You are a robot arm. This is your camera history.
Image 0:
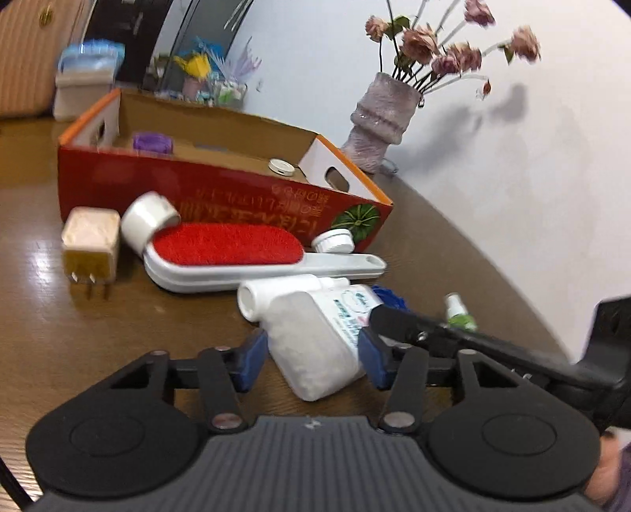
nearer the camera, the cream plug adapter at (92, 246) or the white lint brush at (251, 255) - The cream plug adapter
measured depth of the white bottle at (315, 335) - 16.6 cm
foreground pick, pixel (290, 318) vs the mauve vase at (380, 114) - Pixel (290, 318)
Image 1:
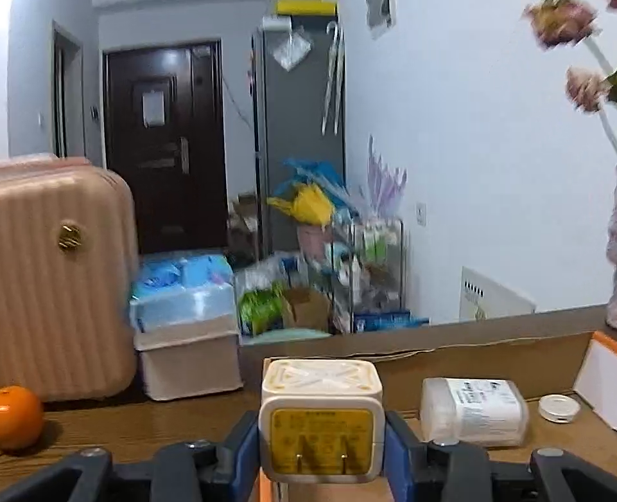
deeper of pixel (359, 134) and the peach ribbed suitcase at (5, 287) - Pixel (359, 134)
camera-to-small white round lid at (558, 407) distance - 38.8 cm
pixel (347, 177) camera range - 302.8 cm
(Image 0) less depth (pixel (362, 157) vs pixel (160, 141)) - Pixel (160, 141)
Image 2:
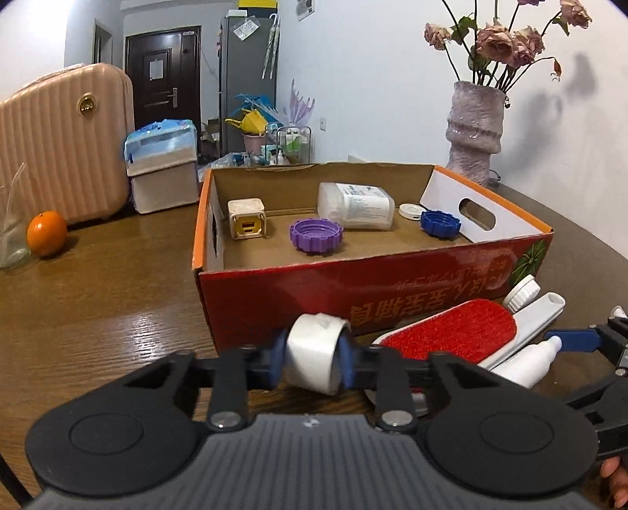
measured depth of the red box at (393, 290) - 18.4 cm
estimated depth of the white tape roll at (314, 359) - 12.7 cm
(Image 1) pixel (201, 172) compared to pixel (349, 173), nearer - Pixel (349, 173)
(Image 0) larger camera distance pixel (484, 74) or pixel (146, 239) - Pixel (484, 74)
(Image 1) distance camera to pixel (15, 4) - 211.7 cm
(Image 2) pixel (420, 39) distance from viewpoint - 82.9 cm
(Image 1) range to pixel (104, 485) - 7.9 cm
